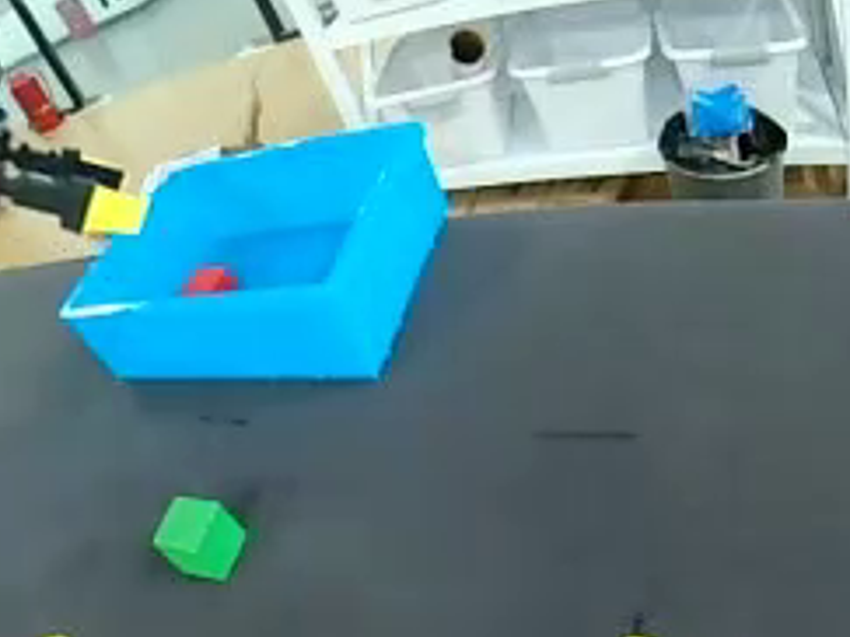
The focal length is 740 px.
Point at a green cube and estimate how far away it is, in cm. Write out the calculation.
Position in the image: (204, 533)
Endpoints: (154, 533), (244, 545)
Size in the image = √((244 - 154)² + (545 - 533)²) = 91 px
Physical size ≈ 4.6 cm
Depth = focal length × physical size / size in the image = 740 × 4.6 / 91 = 37.4 cm
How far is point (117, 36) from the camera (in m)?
3.62
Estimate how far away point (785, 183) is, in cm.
142.4
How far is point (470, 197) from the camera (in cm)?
175.3
